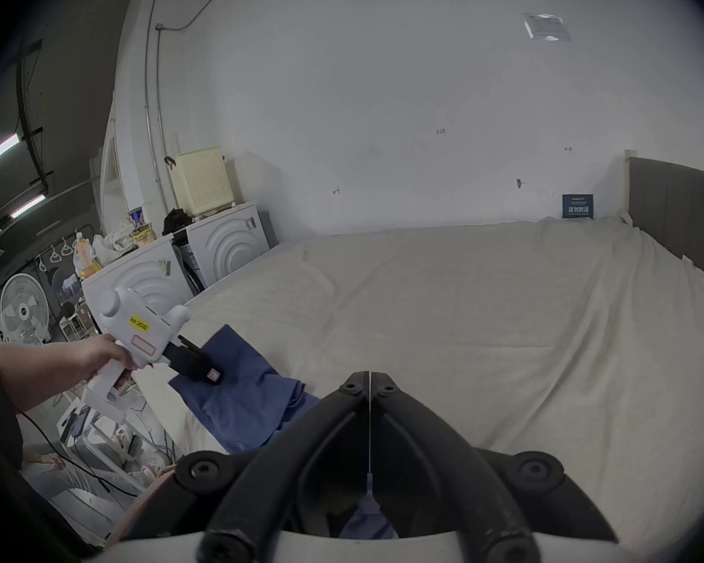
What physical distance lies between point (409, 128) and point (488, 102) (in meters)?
0.410

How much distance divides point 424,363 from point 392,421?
34.1 cm

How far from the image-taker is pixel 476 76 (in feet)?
2.284

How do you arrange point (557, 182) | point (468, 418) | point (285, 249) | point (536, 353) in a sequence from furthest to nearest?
point (285, 249) → point (557, 182) → point (536, 353) → point (468, 418)

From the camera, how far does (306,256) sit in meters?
1.090

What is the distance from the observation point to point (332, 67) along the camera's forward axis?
956 millimetres

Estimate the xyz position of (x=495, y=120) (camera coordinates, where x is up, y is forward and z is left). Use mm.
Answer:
(721, 766, -634)

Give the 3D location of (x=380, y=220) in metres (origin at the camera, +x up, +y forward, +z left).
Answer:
(0.340, 1.289, -0.156)

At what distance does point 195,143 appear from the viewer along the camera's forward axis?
176.4cm

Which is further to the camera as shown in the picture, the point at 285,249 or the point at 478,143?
the point at 285,249

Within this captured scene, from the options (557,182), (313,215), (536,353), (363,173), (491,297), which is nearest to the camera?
(536,353)

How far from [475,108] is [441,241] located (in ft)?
2.178

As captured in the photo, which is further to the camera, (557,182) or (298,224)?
(298,224)

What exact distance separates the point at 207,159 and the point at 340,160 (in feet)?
3.289

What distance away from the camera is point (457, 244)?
0.807m

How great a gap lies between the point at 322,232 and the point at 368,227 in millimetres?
337

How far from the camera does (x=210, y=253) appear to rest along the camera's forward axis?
1.239 metres

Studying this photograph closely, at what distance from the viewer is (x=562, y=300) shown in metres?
0.376

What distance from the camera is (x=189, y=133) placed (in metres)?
1.672

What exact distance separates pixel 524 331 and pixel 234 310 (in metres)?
0.833

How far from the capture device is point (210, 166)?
1389mm

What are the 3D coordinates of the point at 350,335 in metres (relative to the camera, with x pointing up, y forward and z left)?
(-0.117, 0.507, 0.005)

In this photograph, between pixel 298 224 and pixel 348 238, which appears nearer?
pixel 348 238
